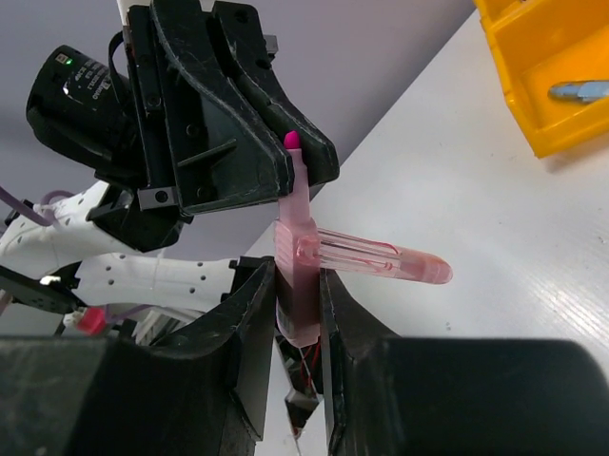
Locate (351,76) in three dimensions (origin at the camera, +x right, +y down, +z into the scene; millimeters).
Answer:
(70, -269, 671)

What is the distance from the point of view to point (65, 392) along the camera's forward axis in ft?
0.103

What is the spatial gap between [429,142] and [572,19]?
0.699ft

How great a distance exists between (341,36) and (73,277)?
54.5 cm

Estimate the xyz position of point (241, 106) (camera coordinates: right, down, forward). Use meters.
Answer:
(-0.028, -0.046, 0.144)

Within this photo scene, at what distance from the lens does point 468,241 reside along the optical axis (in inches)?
16.72

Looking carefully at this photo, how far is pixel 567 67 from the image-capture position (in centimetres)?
43.5

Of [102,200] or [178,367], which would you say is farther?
[102,200]

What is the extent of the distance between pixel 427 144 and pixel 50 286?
531 mm

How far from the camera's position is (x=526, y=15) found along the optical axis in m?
0.425

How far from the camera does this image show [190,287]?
1.470 ft

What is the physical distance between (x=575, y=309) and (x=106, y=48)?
651 millimetres

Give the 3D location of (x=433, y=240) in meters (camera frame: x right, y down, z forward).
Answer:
(0.149, 0.019, 0.463)

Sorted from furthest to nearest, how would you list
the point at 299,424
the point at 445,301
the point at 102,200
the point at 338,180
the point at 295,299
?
the point at 338,180, the point at 445,301, the point at 102,200, the point at 295,299, the point at 299,424

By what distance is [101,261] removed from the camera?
17.77 inches

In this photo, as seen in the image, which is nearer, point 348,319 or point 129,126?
point 348,319

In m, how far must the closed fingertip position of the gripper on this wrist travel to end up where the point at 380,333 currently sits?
0.073

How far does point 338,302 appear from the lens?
0.101m

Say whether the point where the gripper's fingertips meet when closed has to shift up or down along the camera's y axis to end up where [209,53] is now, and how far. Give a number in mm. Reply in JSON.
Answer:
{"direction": "up", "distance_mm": 97}

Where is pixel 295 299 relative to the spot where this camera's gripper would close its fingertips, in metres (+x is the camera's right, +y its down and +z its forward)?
(0.000, 0.005, -0.030)

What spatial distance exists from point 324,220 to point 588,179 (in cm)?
39.3

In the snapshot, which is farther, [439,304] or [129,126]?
[439,304]

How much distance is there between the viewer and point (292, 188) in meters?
0.126

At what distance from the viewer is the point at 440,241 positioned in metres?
0.455

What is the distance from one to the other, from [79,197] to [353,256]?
0.315 meters

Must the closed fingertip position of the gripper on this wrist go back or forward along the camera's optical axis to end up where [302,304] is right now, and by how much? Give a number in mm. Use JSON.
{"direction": "back", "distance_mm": 49}

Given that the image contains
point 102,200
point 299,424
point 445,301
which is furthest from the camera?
point 445,301
